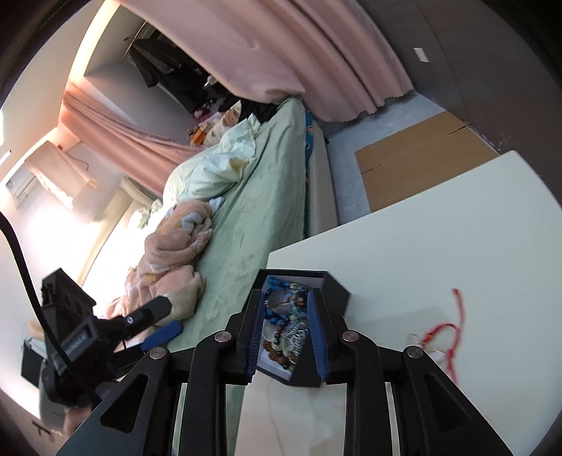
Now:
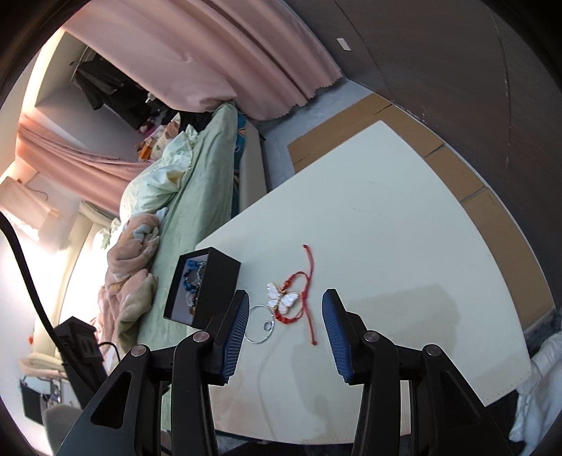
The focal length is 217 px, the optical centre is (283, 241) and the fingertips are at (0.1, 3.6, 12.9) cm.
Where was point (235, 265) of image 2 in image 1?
[344, 297]
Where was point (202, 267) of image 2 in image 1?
[300, 295]
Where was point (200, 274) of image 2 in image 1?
[296, 303]
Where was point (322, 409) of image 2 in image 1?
out of view
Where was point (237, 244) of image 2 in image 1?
[339, 266]
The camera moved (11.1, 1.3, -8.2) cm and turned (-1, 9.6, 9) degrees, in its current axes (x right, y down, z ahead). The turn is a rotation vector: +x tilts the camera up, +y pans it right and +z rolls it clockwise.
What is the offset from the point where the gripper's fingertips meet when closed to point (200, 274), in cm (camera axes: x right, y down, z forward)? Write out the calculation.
Same point in image 1: (296, 303)
Lens distortion: too large to triangulate
Depth by eye ≈ 30.5 cm
Right of the camera ≈ -12.6 cm
Down from the camera ≈ 4.9 cm
From the fingertips = (right, down, depth) - fingertips = (-12.6, 4.9, 30.5) - (0.1, 3.6, 12.9) = (-12.7, 1.3, 17.6) cm
Would closing now pinch that exact spot? no
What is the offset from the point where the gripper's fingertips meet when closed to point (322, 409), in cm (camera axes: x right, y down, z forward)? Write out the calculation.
Same point in image 1: out of view, so can't triangulate
Depth by eye ≈ 15.5 cm
Right of the camera ≈ 3.6 cm
Down from the camera ≈ 15.7 cm
From the fingertips = (right, down, depth) - fingertips = (3.6, 15.7, 15.5) - (0.1, 3.6, 12.9) = (3.5, 12.1, 2.6) cm
Would closing now pinch that exact spot? no
